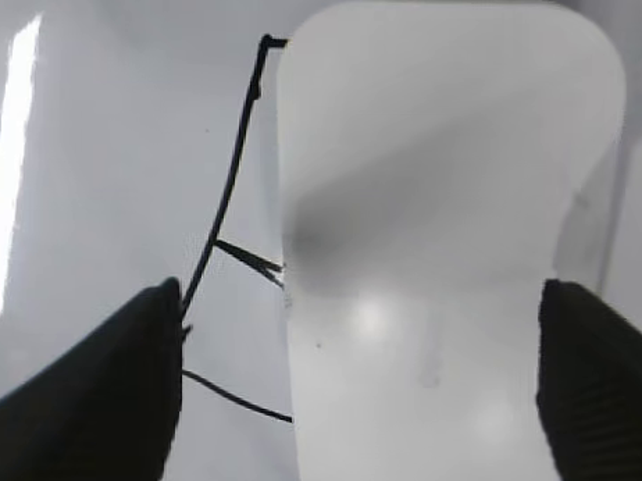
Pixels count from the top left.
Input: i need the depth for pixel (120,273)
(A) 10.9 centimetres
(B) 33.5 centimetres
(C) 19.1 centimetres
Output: C
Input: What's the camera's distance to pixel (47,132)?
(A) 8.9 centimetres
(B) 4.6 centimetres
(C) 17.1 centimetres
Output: C
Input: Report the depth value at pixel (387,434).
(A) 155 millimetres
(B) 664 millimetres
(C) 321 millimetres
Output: A
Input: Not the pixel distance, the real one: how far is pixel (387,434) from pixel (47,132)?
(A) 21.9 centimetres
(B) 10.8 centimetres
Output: B
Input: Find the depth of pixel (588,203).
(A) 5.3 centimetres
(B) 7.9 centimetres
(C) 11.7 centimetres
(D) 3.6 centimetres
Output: C
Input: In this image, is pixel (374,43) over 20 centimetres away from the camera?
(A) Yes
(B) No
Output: B
